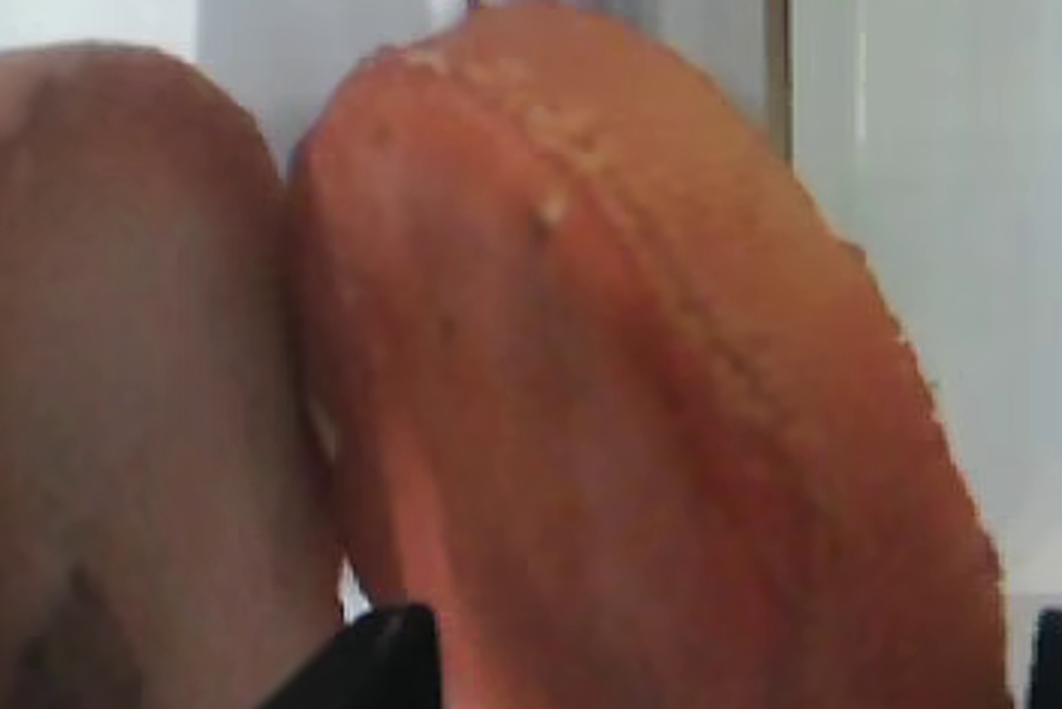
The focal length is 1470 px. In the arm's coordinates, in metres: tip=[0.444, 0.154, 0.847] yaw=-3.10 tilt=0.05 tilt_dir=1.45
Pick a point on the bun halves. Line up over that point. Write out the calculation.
Bun halves: at (632, 574)
Where the gripper would land: (737, 668)
Error right in the image: about -0.008 m
Error up in the image: about 0.010 m
Image right, in the arm's axes = (cos(yaw), sin(yaw)) = (cos(-3.10), sin(-3.10)) = (-0.999, -0.042)
Image up, in the arm's axes = (-sin(yaw), cos(yaw)) = (0.042, -0.999)
Move = error right * image right + error up * image up = -0.008 * (-0.999, -0.042) + 0.010 * (0.042, -0.999) = (0.008, -0.010) m
New position = tip + move = (0.444, 0.154) + (0.008, -0.010) = (0.452, 0.144) m
Length of the move = sqrt(0.008^2 + (-0.010)^2) = 0.013 m
Lined up to begin with (within 0.02 m)? 0.013 < 0.02, so yes
